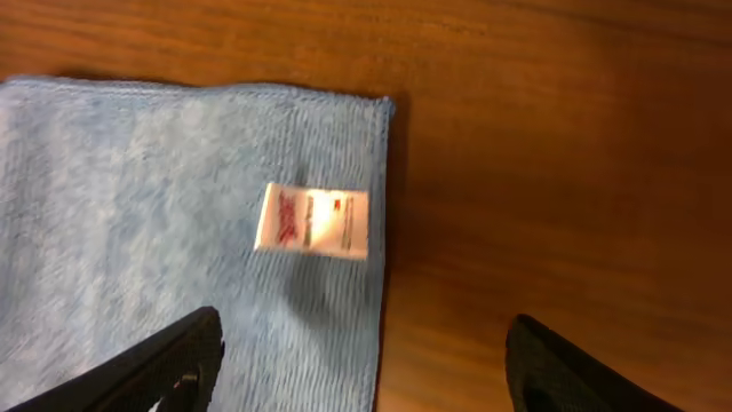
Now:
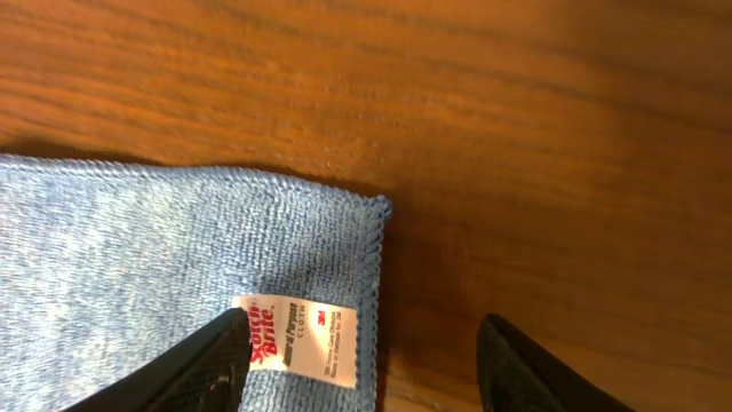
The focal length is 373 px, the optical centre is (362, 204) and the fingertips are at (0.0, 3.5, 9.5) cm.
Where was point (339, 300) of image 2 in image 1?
[352, 185]
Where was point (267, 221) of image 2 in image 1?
[288, 126]
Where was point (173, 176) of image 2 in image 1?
[203, 94]
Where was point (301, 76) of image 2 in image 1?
[314, 4]
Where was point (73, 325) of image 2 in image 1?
[120, 225]
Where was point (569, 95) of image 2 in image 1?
[545, 12]
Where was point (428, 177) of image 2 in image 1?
[424, 84]
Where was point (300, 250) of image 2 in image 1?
[317, 148]
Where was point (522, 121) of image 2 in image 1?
[503, 36]
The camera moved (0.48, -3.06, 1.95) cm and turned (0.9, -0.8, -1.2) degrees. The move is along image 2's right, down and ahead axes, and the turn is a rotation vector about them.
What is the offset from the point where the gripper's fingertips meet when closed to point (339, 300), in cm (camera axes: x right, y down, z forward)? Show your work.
In image 1: (352, 185)
Lens distortion: small
Without the rotation = (352, 185) rotated by (-0.9, 0.8, 1.2) degrees = (358, 191)
Shift in y = 191 − 300 = -109 px
Pixels from centre = 191 − 204 = -13 px
Depth = (focal length × move down − pixels from centre × move ahead) ÷ shift = (373 × (-3.06) − (-13) × 1.95) ÷ (-109) = (-1141.38 − (-25.35)) ÷ (-109) = -1116.03 ÷ (-109) = 10.2 cm
Right of the camera = (x − centre x) × depth ÷ focal length = (339 − 362) × 10.2 ÷ 373 = -0.6 cm
Down from the camera = (y − centre y) × depth ÷ focal length = (300 − 204) × 10.2 ÷ 373 = 2.6 cm
Offset = (right, down, depth) − fingertips = (-0.6, 2.6, 10.2) − (0.0, 3.5, 9.5) = (-0.6, -0.9, 0.7) cm
Would the fingertips close on that exact spot? maybe
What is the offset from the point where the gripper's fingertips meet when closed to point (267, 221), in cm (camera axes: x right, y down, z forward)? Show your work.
In image 1: (288, 126)
Lens distortion: small
Without the rotation = (288, 126) rotated by (-0.9, 0.8, 1.2) degrees = (295, 131)
Shift in y = 131 − 221 = -90 px
Pixels from centre = 131 − 204 = -73 px
Depth = (focal length × move down − pixels from centre × move ahead) ÷ shift = (373 × (-3.06) − (-73) × 1.95) ÷ (-90) = (-1141.38 − (-142.35)) ÷ (-90) = -999.03 ÷ (-90) = 11.1 cm
Right of the camera = (x − centre x) × depth ÷ focal length = (267 − 362) × 11.1 ÷ 373 = -2.8 cm
Down from the camera = (y − centre y) × depth ÷ focal length = (221 − 204) × 11.1 ÷ 373 = 0.5 cm
Offset = (right, down, depth) − fingertips = (-2.8, 0.5, 11.1) − (0.0, 3.5, 9.5) = (-2.8, -3.0, 1.6) cm
Would the fingertips close on that exact spot? no
